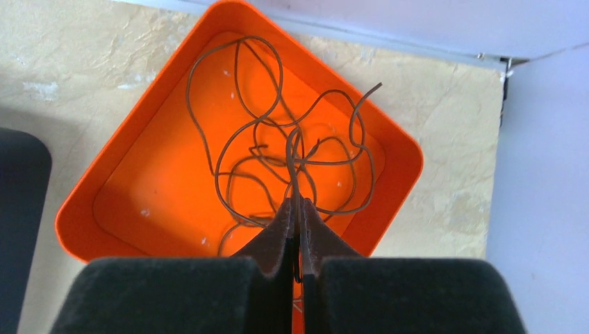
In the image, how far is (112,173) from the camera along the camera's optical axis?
220 mm

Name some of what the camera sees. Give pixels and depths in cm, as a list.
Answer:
- orange tray (133, 167): 22.4 cm

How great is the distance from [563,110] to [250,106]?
0.299 meters

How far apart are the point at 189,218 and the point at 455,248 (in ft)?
0.856

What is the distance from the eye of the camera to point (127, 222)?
226mm

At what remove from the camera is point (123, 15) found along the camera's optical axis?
0.715ft

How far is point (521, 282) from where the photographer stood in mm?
313

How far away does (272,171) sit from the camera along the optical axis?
0.823 feet

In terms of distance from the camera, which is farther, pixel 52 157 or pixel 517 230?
pixel 517 230

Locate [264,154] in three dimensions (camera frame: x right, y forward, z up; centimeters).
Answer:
(-3.0, 24.9, 1.4)

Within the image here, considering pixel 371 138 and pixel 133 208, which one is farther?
pixel 371 138

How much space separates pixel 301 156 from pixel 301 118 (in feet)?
0.105

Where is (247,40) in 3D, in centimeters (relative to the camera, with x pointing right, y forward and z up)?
(-4.2, 23.8, 10.4)

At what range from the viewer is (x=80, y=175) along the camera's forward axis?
0.218 meters

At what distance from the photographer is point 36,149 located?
0.653 ft

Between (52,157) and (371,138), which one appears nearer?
(52,157)

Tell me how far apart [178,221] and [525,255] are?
0.342 meters

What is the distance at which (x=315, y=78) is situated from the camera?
230 millimetres
